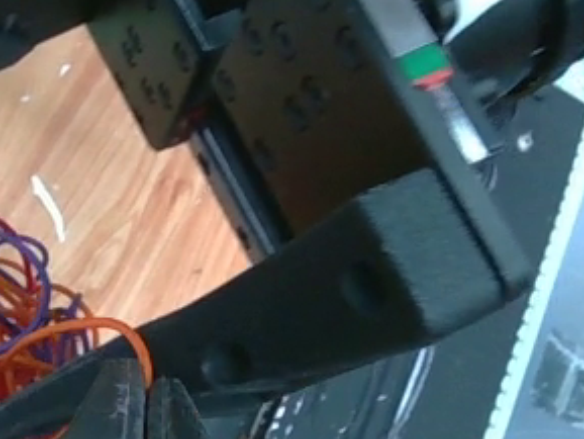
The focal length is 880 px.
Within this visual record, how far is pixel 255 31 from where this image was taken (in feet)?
0.479

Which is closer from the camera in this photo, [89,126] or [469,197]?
[469,197]

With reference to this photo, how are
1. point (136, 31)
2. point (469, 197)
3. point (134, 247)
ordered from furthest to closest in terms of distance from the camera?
point (134, 247)
point (136, 31)
point (469, 197)

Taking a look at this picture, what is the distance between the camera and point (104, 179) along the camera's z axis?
42.3cm

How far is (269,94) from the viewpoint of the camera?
0.483 feet

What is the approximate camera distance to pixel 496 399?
0.501 m

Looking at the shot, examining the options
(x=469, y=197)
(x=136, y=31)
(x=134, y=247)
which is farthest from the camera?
(x=134, y=247)

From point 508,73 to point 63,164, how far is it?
0.280m

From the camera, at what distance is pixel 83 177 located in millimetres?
418

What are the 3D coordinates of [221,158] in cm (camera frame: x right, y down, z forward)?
(-1.7, -1.4, 20.1)

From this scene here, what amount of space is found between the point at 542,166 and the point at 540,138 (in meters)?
0.018

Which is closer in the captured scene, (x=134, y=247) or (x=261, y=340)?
(x=261, y=340)

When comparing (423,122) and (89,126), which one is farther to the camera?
(89,126)

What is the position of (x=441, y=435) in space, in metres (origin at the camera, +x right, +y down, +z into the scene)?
(0.078, 0.116, 0.478)

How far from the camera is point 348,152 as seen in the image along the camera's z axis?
13.6 centimetres

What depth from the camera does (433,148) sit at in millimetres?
119

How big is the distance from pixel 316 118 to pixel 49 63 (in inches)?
12.43

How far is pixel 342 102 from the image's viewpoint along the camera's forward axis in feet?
0.432

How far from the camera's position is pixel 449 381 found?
0.489 m

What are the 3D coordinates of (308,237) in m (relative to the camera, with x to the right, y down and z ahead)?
(0.002, 0.003, 0.124)

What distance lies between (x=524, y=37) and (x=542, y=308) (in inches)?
15.03

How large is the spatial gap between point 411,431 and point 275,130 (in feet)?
1.148

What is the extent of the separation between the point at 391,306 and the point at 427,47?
0.118 feet
